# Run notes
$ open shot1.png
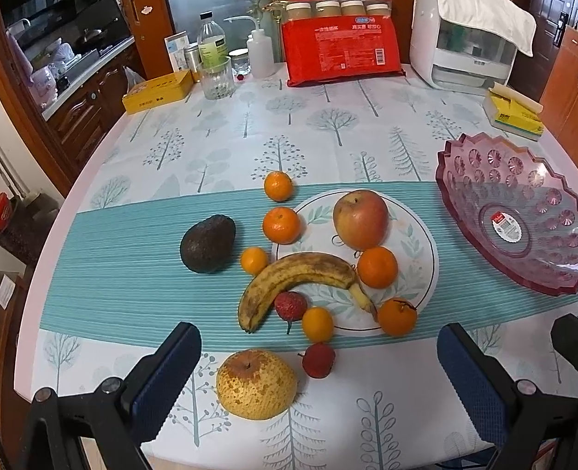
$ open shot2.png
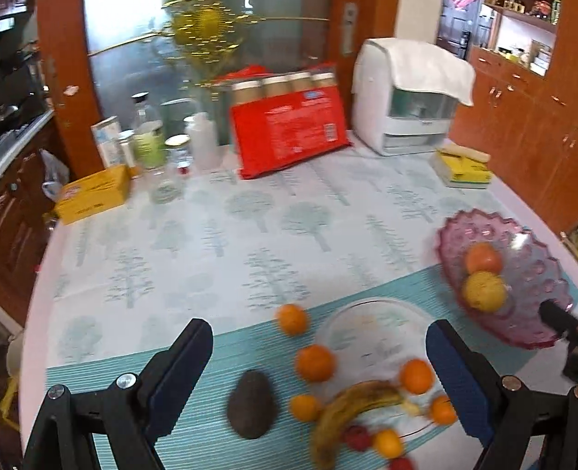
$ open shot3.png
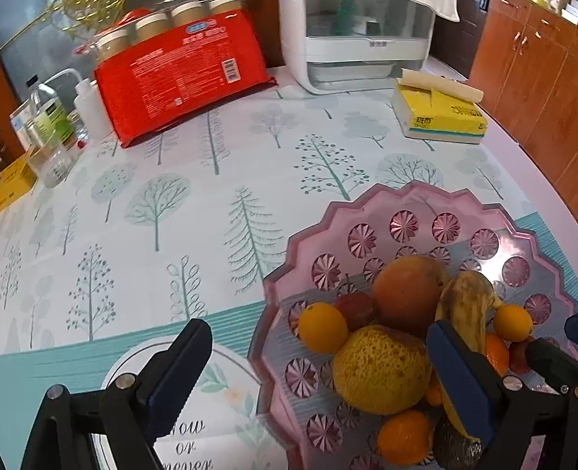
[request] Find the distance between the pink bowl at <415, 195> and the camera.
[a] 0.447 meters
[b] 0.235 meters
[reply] [b]
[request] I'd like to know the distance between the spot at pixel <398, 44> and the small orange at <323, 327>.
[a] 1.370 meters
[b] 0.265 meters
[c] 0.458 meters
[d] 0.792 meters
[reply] [c]
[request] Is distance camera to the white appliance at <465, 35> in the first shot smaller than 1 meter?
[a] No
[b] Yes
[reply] [b]
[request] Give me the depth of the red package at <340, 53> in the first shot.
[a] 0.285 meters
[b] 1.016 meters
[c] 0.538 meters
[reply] [c]
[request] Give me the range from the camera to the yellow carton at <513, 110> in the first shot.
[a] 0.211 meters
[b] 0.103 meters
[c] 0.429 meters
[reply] [c]
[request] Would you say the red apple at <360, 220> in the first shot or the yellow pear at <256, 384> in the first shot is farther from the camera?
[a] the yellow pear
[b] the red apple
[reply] [b]
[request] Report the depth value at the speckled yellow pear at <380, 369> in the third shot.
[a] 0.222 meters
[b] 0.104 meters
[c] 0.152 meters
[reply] [c]
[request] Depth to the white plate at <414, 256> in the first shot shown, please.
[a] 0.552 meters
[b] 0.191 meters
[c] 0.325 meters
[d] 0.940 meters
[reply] [c]
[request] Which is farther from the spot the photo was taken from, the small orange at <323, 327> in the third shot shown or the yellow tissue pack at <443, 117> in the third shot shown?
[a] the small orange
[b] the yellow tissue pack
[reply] [b]
